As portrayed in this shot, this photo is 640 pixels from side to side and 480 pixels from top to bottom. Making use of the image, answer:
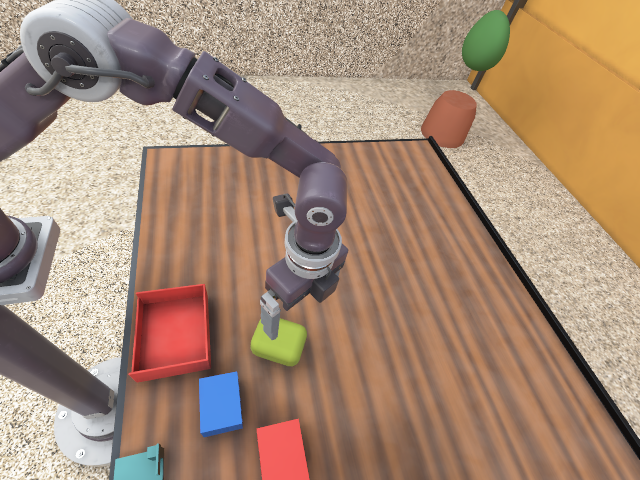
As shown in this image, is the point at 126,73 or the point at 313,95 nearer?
the point at 126,73

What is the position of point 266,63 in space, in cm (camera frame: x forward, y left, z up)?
(282.0, 44.3, 146.3)

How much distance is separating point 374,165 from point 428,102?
90.68 inches

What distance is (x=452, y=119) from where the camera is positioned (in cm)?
246.8

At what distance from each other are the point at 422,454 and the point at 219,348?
42.3 cm

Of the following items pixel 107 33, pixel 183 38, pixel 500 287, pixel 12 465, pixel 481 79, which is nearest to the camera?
pixel 107 33

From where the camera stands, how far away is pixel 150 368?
2.061 feet

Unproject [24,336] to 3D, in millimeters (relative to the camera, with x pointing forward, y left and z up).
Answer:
(736, 639, -209)

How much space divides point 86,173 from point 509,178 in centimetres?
278.9

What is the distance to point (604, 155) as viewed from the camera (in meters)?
2.25

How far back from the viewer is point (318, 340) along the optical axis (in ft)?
2.33

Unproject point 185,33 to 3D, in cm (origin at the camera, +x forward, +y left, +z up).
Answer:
(251.2, 99.3, 152.4)

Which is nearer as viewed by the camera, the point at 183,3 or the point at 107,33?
the point at 107,33

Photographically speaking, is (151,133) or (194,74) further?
(151,133)

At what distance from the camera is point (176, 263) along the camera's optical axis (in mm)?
775

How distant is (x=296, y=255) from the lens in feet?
1.30

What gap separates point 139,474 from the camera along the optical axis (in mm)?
530

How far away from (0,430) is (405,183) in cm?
161.7

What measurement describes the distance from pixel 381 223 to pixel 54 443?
4.425 feet

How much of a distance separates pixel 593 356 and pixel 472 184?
1.23 meters

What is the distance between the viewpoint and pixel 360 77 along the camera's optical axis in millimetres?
3116

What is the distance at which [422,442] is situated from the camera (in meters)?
0.62

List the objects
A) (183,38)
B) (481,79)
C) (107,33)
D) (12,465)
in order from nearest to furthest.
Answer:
(107,33)
(12,465)
(183,38)
(481,79)
